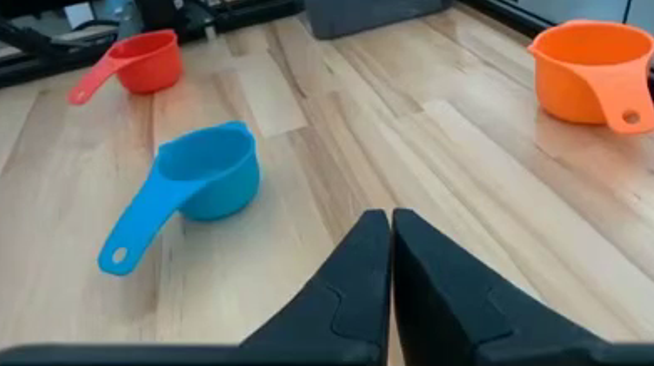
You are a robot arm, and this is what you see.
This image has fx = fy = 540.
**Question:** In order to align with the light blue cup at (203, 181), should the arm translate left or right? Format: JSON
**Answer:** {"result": "left"}

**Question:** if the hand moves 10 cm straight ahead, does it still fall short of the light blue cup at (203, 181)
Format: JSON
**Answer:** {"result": true}

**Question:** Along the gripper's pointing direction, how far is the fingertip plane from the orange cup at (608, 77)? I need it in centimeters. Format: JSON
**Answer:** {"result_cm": 25.9}

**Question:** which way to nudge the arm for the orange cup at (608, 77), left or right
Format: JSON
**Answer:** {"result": "right"}

